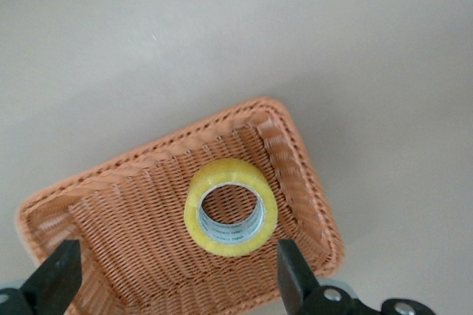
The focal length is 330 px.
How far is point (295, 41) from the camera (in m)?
0.420
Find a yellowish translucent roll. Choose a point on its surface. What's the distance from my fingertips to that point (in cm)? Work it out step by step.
Where the fingertips would meet: at (180, 247), depth ~ 16.4 cm
Yellowish translucent roll: at (226, 239), depth ~ 39.4 cm
Forward = object depth - fingertip depth = 39.4 - 16.4 = 23.0 cm
Right of the fingertips ~ 4.0 cm
Down from the fingertips ~ 7.8 cm
Straight-line distance = sqrt(forward**2 + right**2 + down**2) = sqrt(23.0**2 + 4.0**2 + 7.8**2) = 24.6 cm
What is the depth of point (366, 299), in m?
0.470
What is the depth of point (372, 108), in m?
0.434
